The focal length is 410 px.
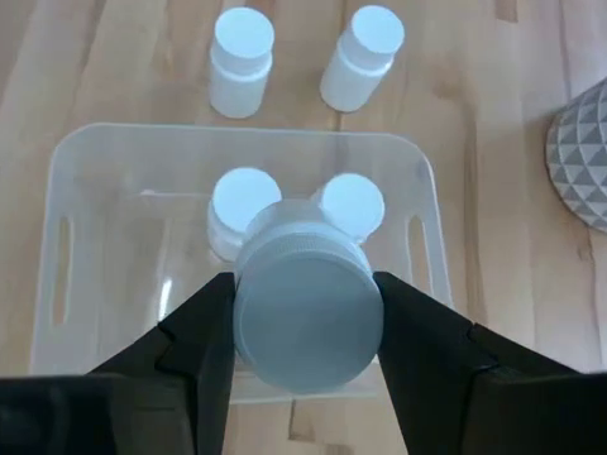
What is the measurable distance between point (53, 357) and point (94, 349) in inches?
0.91

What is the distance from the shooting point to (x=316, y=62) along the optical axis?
0.33m

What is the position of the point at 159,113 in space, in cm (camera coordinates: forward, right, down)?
(28.8, -10.3, -8.2)

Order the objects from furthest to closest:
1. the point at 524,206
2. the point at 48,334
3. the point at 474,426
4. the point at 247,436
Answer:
the point at 524,206 → the point at 247,436 → the point at 48,334 → the point at 474,426

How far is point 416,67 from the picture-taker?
13.87 inches

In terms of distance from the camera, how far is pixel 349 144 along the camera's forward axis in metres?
0.23

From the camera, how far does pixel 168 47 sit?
0.30 m

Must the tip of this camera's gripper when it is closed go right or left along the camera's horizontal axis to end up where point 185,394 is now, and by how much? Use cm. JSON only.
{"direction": "left", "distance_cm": 1.9}

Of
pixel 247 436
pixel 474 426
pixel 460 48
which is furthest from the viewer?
pixel 460 48

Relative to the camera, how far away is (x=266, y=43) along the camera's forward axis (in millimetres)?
242

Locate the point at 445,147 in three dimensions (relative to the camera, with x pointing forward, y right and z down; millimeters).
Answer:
(339, 113, -65)

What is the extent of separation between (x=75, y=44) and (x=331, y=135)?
0.21m

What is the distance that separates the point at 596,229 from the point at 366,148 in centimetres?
23.8

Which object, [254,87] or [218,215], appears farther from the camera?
[254,87]

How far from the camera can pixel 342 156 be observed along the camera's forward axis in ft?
0.80

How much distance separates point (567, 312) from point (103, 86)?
38.3 cm

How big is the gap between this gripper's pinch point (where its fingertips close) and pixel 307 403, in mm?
181

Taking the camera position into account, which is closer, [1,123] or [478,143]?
[1,123]

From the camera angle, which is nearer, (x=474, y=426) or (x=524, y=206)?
(x=474, y=426)

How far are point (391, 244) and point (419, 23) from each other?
0.667ft

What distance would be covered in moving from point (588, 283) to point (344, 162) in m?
0.23

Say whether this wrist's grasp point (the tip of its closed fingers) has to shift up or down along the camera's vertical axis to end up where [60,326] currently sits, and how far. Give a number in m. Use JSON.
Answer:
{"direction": "down", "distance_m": 0.043}

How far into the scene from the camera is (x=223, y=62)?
24.6cm

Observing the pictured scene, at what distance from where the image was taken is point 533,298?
323mm

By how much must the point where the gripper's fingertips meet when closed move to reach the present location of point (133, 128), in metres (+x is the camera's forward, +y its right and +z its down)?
(0.088, -0.087, -0.067)

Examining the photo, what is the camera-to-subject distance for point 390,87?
0.34 meters

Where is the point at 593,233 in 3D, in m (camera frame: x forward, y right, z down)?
(0.351, 0.235, 0.005)
